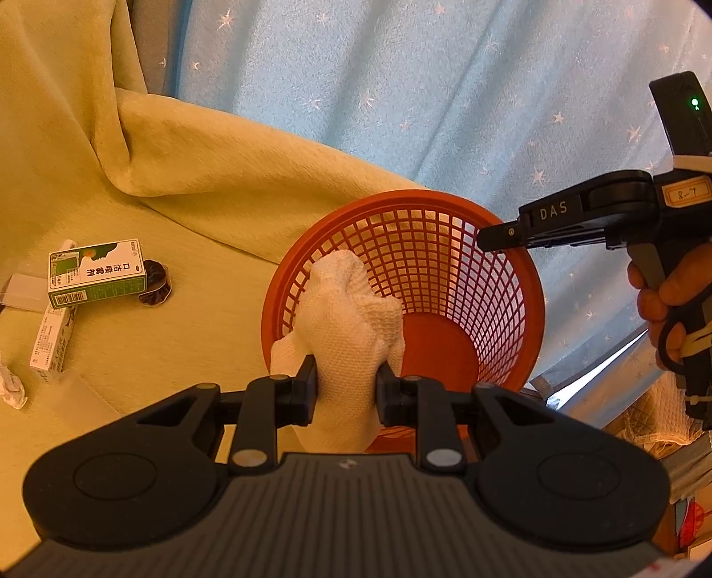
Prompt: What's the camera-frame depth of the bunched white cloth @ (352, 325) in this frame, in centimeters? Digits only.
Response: 13.3

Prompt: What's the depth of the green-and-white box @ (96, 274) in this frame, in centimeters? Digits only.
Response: 26.5

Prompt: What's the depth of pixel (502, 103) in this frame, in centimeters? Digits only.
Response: 46.0

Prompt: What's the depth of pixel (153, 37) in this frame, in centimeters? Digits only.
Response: 35.9

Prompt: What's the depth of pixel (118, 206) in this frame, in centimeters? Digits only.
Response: 41.4

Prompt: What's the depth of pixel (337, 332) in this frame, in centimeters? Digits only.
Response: 13.2

